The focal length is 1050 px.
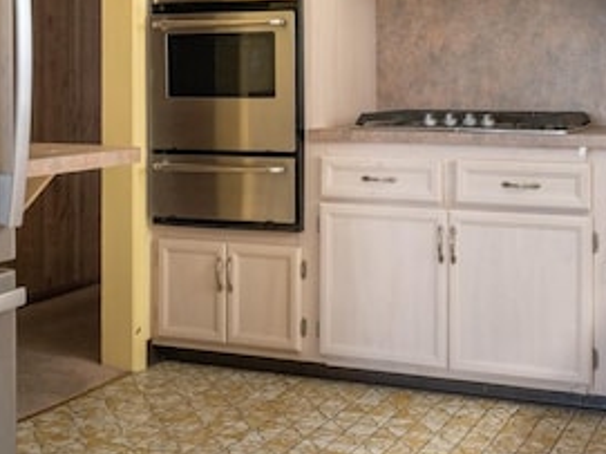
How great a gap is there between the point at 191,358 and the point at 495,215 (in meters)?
1.35

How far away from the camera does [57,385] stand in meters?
3.86

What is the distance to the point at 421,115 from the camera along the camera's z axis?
4.04m

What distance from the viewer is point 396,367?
3775 millimetres

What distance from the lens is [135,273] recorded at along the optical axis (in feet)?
13.3

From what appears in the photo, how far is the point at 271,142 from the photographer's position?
3.84 metres

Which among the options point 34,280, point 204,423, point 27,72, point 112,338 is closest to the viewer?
point 27,72

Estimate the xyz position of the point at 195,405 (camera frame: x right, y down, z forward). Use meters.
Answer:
(-0.36, 0.59, 3.60)

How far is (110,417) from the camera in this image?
3493mm

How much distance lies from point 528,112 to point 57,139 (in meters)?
2.62

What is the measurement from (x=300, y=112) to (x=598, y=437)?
149 centimetres

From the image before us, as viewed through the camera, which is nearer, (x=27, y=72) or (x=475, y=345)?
(x=27, y=72)

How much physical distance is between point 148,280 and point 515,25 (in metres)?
1.73

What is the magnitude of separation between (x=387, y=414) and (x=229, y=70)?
4.47 feet

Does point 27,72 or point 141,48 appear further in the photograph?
point 141,48

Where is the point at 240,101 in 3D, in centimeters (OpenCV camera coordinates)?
(-23, -46, 387)

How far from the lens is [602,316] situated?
11.3 feet

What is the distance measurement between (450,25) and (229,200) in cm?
114

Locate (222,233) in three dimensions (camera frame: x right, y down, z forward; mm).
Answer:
(-300, 22, 3976)

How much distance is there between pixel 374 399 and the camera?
3.67m

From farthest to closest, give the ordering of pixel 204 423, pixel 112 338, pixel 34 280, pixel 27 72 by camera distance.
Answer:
pixel 34 280, pixel 112 338, pixel 204 423, pixel 27 72

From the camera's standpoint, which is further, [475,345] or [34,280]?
[34,280]

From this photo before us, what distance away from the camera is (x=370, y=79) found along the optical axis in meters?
4.29
